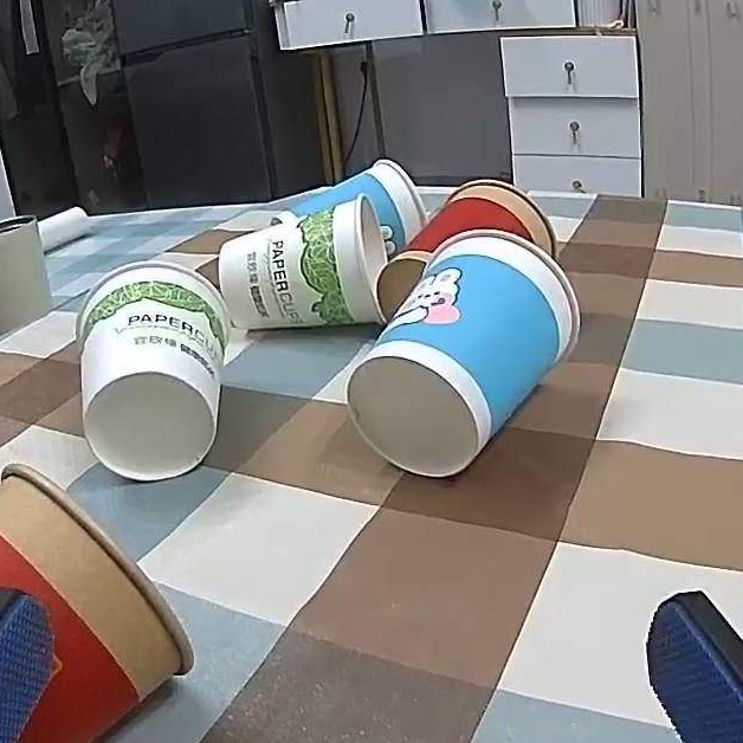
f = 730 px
[request] If a marble started at the blue cup at column 490, row 321 and rolled straight toward the left edge of the photo, would it cross the photo's centre line?
[reply] yes
[request] Reading this image like a line of English text, which would you reach first, the blue cup at column 490, row 321 or the green-patterned white cup at column 305, row 272?
[reply] the green-patterned white cup
